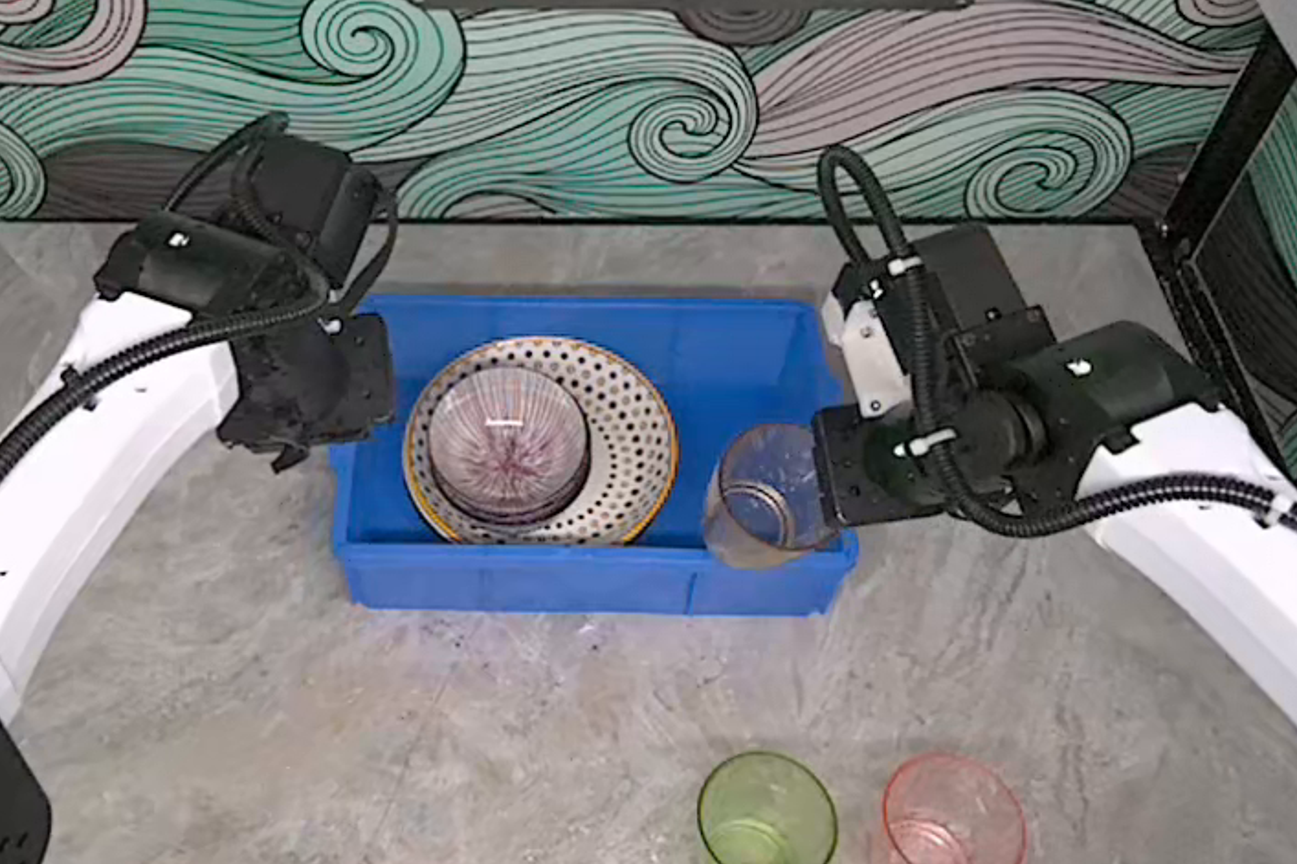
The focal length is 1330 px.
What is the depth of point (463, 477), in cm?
95.7
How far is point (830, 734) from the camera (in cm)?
92.2
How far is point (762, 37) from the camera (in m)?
1.129
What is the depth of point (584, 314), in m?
1.067
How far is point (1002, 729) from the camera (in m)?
0.927
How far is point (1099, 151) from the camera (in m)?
1.223
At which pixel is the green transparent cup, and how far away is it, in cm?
(769, 820), 86.9 cm
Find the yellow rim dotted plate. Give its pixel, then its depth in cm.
(631, 424), 103.7 cm
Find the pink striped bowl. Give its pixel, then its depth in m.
(509, 441), 0.988 m
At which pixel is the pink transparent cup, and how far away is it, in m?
(953, 835), 0.865 m
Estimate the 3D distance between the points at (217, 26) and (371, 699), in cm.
56.7
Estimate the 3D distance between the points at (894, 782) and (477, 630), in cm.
30.8
